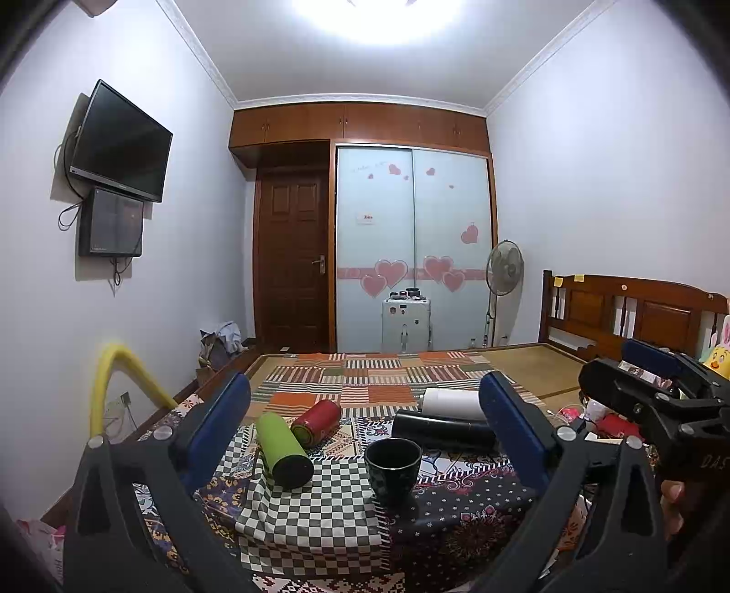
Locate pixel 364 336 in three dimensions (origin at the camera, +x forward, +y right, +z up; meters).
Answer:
(2.467, -0.006, -0.379)

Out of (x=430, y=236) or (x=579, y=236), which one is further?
(x=430, y=236)

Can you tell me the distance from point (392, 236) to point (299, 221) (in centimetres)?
111.2

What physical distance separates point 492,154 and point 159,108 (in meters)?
2.810

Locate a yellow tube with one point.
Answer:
(101, 380)

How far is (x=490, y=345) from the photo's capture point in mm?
2281

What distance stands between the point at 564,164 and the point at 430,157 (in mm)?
1285

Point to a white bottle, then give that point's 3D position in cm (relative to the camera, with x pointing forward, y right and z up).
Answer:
(452, 404), at (48.7, 16.5, -21.0)

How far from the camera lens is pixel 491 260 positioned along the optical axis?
6.273ft

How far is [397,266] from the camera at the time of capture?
7.983 ft

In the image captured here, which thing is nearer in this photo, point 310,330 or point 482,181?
point 482,181

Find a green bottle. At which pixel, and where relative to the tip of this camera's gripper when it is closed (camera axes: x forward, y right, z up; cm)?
[283, 449], offset (22.2, -12.0, -19.4)

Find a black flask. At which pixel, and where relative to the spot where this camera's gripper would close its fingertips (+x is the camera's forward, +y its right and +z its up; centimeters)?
[443,431], offset (29.6, 13.3, -20.1)

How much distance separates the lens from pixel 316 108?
220.9cm

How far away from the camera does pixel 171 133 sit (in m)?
1.146

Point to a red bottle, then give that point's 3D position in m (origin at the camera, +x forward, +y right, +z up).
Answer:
(317, 422), at (0.470, -0.087, -0.235)

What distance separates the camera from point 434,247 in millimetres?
2428

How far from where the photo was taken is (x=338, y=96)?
7.126 feet

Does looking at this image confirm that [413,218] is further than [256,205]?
No

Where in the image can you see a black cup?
[393,468]

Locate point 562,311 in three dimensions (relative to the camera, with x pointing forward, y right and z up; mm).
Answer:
(1516, 1296, -115)

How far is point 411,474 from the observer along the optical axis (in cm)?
29.0

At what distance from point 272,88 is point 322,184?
1.211 m
